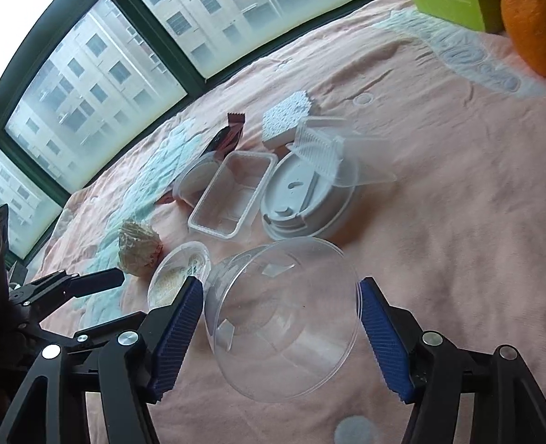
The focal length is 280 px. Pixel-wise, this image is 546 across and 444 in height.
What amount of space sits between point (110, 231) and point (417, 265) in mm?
467

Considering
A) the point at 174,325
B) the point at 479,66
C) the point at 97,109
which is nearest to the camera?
the point at 174,325

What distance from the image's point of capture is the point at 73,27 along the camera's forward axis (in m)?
0.457

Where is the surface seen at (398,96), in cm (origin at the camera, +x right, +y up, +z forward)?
(12.9, 12.7, 24.9)

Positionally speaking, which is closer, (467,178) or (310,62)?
(467,178)

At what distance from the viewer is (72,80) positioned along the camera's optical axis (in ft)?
1.829

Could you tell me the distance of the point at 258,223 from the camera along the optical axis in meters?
0.249

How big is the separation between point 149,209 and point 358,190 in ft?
1.054

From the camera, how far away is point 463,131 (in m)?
0.180

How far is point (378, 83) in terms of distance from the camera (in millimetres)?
282

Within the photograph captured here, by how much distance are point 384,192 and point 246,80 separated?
1.502 ft

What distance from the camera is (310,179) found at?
0.201 meters

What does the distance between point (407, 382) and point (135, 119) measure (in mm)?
823

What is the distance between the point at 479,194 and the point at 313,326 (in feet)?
0.435

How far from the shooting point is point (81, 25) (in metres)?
0.461

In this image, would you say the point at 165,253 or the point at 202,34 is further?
the point at 202,34

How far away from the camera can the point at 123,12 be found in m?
0.459

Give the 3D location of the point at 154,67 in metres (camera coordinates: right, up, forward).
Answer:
(-0.307, 0.389, 0.600)

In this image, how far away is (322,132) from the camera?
20.1 centimetres

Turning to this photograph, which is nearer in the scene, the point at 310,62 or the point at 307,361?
the point at 307,361

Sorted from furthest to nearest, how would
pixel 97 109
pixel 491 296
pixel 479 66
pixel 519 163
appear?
pixel 97 109 > pixel 479 66 > pixel 519 163 > pixel 491 296

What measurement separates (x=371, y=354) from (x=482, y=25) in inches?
15.44

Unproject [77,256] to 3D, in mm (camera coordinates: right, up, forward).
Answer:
(-412, -77, 491)
